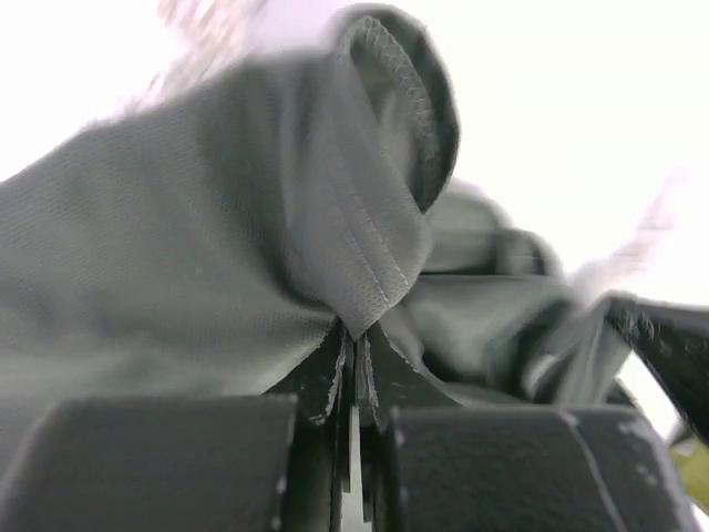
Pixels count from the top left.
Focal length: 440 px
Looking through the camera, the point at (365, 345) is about 111mm away.
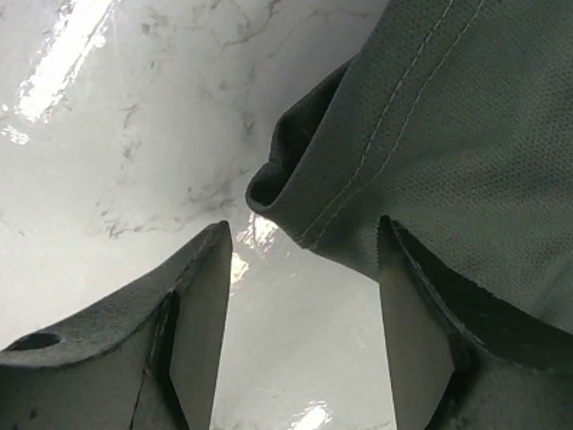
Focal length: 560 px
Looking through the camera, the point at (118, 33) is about 134mm away.
